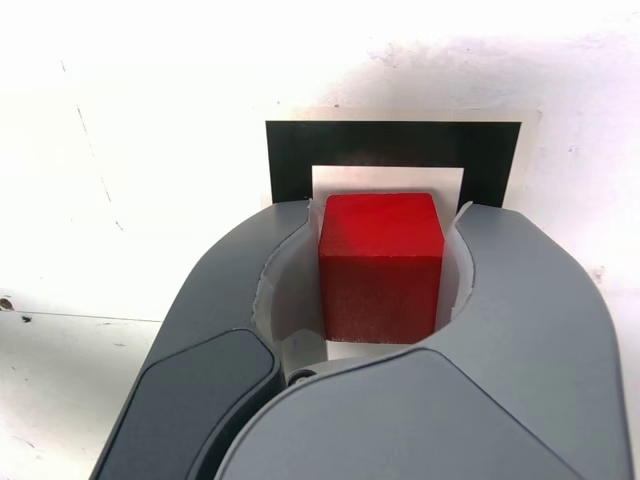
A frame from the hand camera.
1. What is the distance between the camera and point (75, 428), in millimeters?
282mm, roughly.
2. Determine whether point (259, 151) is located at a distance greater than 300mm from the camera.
no
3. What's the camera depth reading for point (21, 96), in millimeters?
That's 161mm.
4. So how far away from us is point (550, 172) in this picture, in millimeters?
About 153mm.
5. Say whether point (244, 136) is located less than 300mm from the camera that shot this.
yes
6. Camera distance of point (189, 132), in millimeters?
Maybe 161mm.
